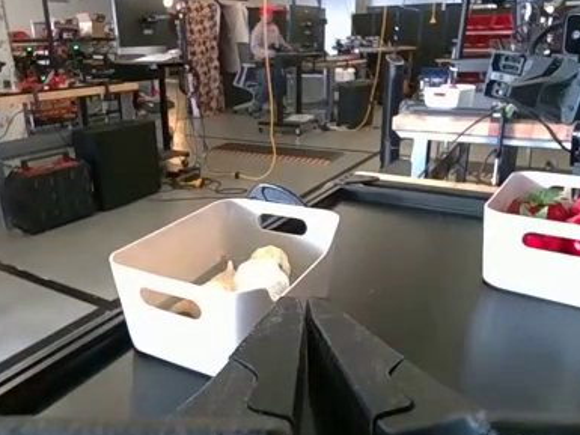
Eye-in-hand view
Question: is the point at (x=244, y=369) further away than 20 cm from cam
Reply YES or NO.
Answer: NO

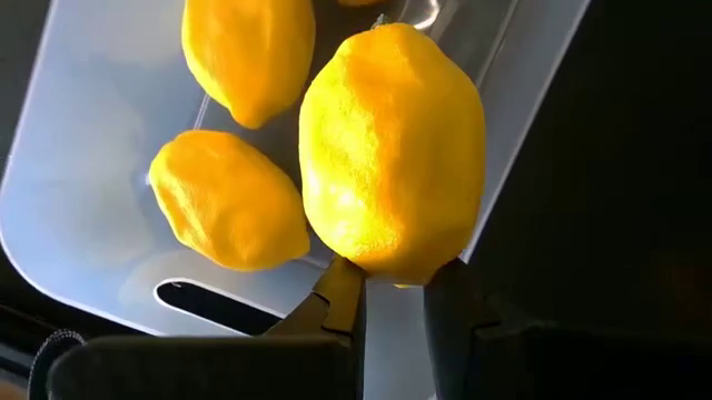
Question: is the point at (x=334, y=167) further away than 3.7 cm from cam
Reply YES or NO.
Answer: YES

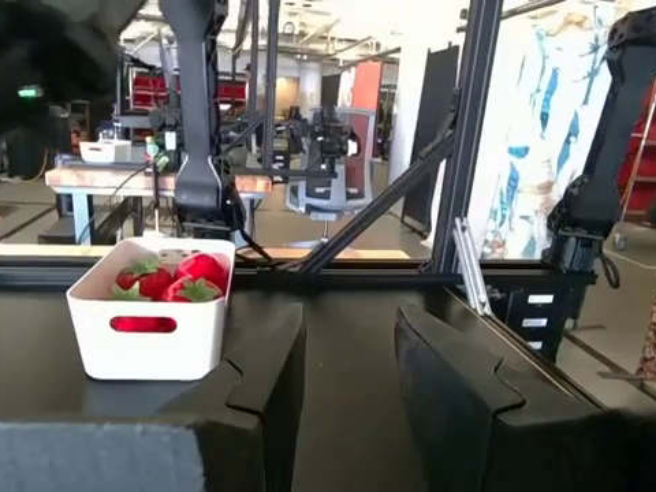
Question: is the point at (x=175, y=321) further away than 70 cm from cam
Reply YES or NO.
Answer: NO

